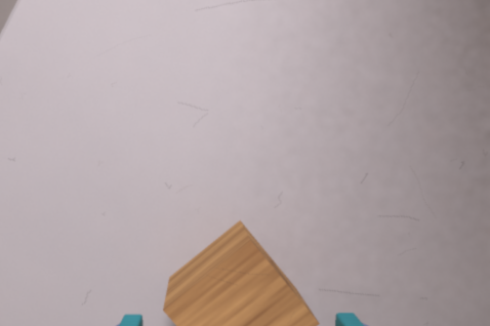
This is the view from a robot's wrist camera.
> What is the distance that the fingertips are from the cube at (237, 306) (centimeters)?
0.9 cm
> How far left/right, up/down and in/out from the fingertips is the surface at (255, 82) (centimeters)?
right 0.8 cm / up 8.9 cm / forward 3.6 cm
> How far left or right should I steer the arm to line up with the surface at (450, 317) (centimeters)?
right 9.7 cm
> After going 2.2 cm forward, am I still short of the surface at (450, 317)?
yes
